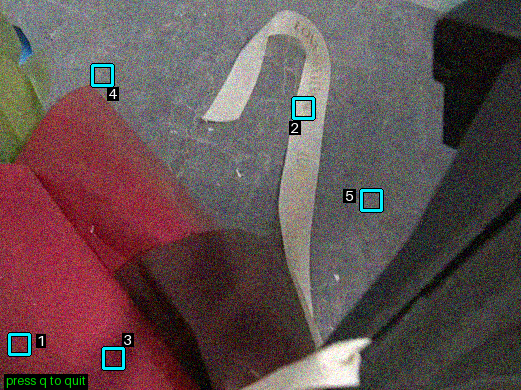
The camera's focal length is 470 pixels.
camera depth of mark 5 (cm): 36.8
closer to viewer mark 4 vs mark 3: mark 3
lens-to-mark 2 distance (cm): 42.4
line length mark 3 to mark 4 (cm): 27.5
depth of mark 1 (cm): 17.4
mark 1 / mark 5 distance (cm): 26.3
